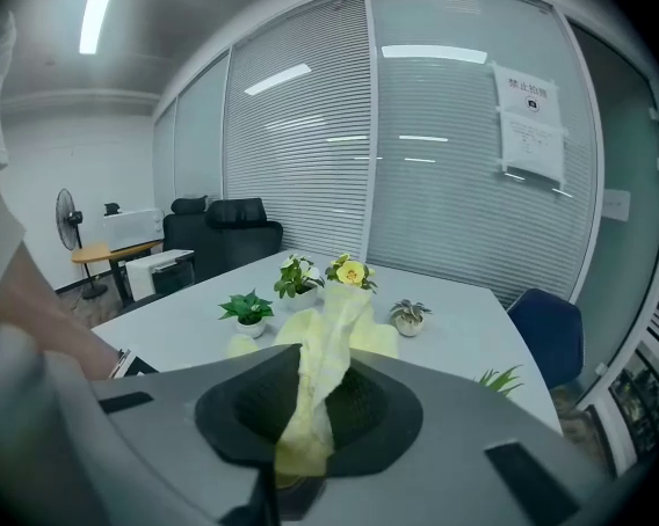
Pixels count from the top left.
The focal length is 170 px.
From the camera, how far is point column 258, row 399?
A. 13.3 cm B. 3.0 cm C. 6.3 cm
C. 6.3 cm
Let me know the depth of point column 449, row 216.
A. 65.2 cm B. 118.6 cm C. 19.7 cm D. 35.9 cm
A. 65.2 cm
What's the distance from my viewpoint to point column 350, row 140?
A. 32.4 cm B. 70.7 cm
B. 70.7 cm
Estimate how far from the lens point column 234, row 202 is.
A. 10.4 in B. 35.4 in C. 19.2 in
B. 35.4 in
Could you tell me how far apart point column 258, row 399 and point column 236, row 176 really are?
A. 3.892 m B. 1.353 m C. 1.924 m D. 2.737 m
B. 1.353 m
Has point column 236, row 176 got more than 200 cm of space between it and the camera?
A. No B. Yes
A. No
